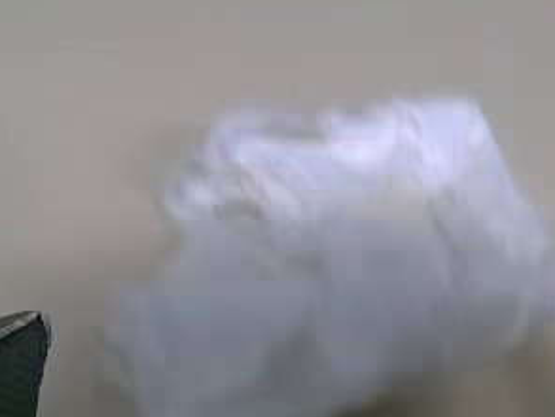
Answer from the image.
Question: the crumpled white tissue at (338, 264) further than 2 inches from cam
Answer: yes

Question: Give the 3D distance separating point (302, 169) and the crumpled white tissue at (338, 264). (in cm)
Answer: Looks like 2.3 centimetres.

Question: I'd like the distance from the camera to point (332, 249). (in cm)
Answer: Depth: 13.0 centimetres.

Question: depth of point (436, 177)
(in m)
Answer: The depth is 0.141 metres.

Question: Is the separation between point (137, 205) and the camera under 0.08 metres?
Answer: no

